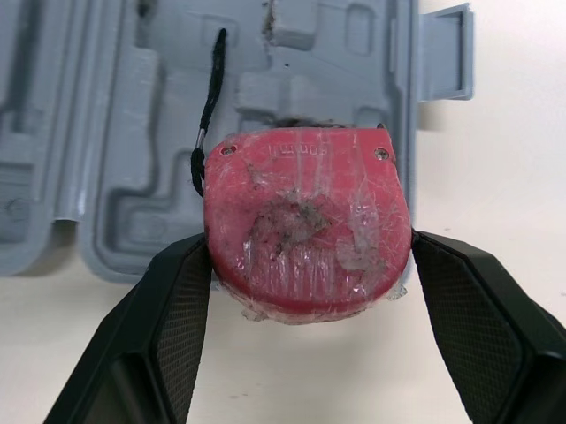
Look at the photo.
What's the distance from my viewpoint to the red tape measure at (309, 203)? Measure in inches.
3.4
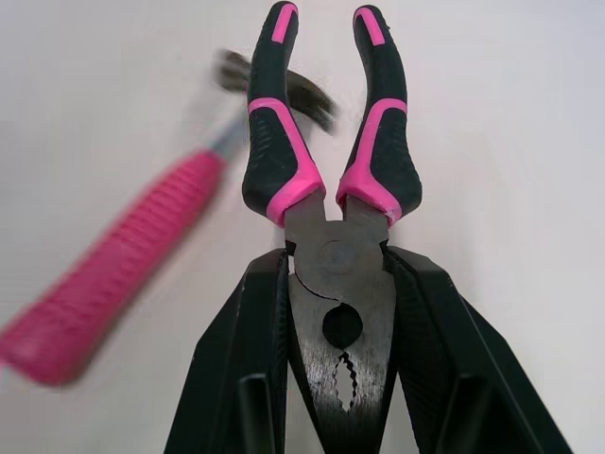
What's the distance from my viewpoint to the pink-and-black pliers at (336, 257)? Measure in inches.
3.3
